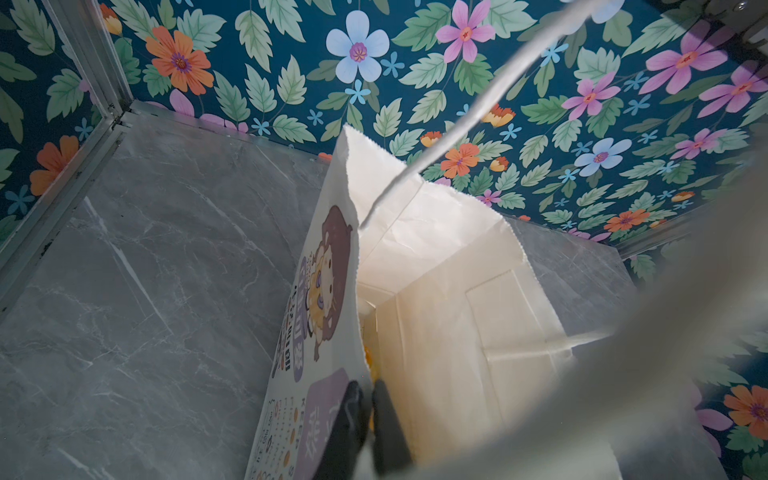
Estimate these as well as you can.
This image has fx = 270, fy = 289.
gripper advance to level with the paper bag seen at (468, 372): 8 cm
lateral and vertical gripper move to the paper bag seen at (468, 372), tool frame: right: 8 cm / down: 8 cm
